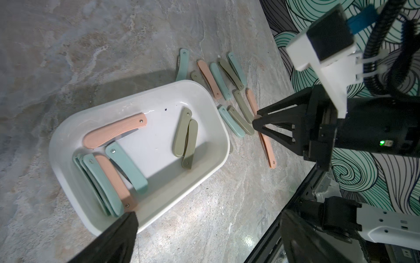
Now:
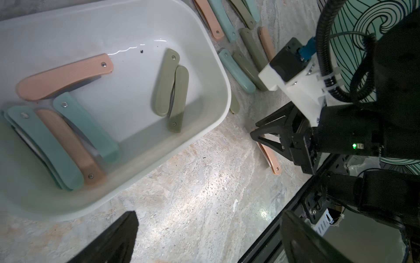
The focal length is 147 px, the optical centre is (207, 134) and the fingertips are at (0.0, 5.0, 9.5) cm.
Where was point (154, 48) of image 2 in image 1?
[174, 106]
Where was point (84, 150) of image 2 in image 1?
[123, 184]
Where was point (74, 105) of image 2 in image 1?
[119, 151]
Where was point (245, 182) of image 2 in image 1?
[238, 208]
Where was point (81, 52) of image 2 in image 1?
[127, 113]
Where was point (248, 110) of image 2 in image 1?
[239, 150]
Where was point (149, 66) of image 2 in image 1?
[171, 120]
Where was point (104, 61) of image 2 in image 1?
[141, 118]
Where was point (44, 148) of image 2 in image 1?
[101, 184]
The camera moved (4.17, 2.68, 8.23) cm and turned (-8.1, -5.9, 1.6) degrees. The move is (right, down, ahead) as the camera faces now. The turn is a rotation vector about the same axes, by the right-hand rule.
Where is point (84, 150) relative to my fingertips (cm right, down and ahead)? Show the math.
Same point in image 1: (123, 184)
Lens distortion: small
Corrected for the turn = (123, 184) rotated by (8.1, 5.9, -1.6) degrees = (146, 162)
Shift in x = 146 - 84 = 62 px
Pixels from centre = 146 - 207 = -61 px
Depth = (focal length · move right - pixels from centre · move ahead) / shift = (147 · 4.17 - (-61) · 8.23) / 62 = (612.99 - (-502.03)) / 62 = 1115.02 / 62 = 18.0 cm
Right of the camera ≈ -15.0 cm
Down from the camera ≈ 1.8 cm
Offset = (right, down, depth) - fingertips = (-15.0, 1.8, 18.0) - (0.0, 5.0, 9.5) = (-15.0, -3.2, 8.5) cm
Between the fingers? no
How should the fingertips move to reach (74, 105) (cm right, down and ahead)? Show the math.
Same point in image 1: (119, 151)
Lens distortion: small
Corrected for the turn = (119, 151) rotated by (8.1, 5.9, -1.6) degrees = (139, 132)
Shift in x = 139 - 74 = 65 px
Pixels from centre = 139 - 207 = -68 px
Depth = (focal length · move right - pixels from centre · move ahead) / shift = (147 · 4.17 - (-68) · 8.23) / 65 = (612.99 - (-559.64)) / 65 = 1172.63 / 65 = 18.0 cm
Right of the camera ≈ -16.2 cm
Down from the camera ≈ -3.3 cm
Offset = (right, down, depth) - fingertips = (-16.2, -3.3, 18.0) - (0.0, 5.0, 9.5) = (-16.2, -8.3, 8.5) cm
Between the fingers? no
